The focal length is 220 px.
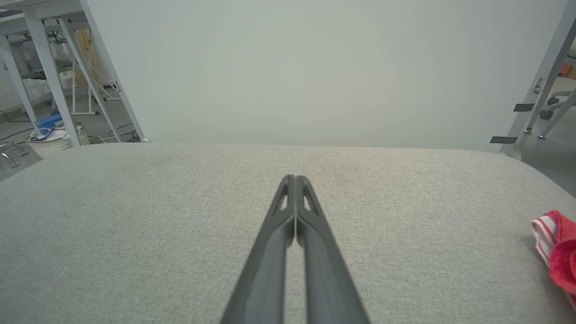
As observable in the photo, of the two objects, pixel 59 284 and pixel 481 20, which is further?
pixel 481 20

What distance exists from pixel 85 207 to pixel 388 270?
0.417m

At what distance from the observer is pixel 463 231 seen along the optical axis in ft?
0.806

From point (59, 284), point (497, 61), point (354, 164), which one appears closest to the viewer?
point (59, 284)

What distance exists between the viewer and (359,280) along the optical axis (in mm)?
207

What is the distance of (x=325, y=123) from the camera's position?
652mm

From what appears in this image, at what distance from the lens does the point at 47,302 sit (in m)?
0.207

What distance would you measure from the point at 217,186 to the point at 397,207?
0.254m

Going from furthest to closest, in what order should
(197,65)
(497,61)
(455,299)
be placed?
1. (197,65)
2. (497,61)
3. (455,299)

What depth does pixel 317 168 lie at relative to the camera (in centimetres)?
36.5

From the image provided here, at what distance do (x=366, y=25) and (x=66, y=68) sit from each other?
116.48 inches

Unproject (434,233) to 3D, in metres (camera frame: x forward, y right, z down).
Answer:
(0.246, 0.166, 0.083)

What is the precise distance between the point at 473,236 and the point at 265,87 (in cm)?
55.5

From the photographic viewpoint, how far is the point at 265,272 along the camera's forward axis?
6.0 cm

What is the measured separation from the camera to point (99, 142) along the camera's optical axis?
145.9 cm

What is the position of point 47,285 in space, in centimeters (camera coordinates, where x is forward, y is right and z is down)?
(22.1, -26.0, 13.6)

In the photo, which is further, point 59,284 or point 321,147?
point 321,147

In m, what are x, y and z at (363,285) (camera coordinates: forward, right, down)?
(0.203, 0.071, 0.117)

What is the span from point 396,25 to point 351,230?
18.93 inches

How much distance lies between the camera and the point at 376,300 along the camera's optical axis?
0.628ft

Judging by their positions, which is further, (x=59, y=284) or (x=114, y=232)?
(x=114, y=232)

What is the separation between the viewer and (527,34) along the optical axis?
44.5 centimetres

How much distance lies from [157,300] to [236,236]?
9.5 centimetres
